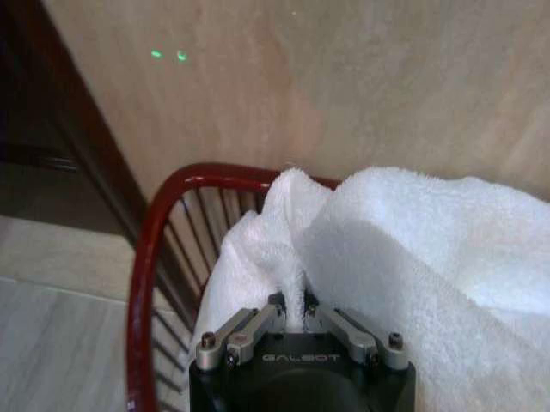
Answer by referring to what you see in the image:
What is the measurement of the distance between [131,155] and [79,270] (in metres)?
0.508

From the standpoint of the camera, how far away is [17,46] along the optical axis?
0.619 feet

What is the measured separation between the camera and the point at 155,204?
10.28 inches

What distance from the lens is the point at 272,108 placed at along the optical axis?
0.200m

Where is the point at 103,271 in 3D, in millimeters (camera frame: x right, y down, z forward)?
(-397, 105, 628)

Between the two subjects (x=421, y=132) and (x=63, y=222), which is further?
(x=63, y=222)

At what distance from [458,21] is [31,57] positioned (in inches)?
10.70

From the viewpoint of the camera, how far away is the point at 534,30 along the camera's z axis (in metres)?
0.143

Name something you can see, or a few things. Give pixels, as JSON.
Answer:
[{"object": "towel", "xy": [412, 257]}]

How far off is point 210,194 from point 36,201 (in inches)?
21.86

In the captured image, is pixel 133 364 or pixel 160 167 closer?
pixel 133 364

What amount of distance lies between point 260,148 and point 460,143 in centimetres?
14.6

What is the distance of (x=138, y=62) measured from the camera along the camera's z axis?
191 millimetres

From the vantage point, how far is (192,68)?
188 mm

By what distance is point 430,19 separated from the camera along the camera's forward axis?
14.6 cm

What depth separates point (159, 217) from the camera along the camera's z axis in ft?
0.854

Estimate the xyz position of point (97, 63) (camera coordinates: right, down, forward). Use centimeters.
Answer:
(-12.8, -7.8, 19.7)

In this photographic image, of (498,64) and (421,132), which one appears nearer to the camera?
(498,64)
